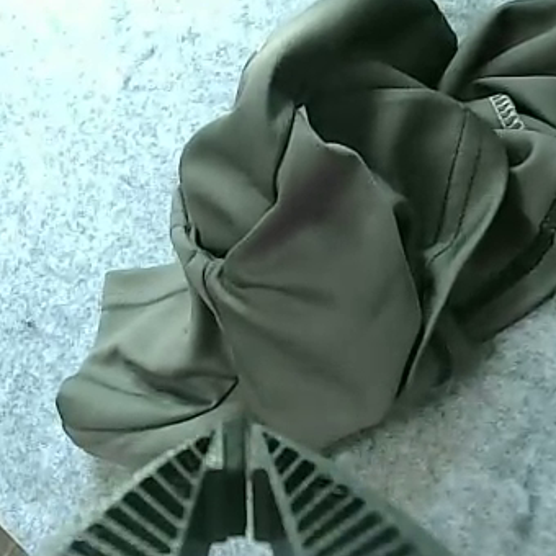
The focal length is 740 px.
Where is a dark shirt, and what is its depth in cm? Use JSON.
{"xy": [337, 239], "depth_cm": 21.9}
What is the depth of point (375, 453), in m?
0.272
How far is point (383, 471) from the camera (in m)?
0.269
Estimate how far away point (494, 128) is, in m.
0.267
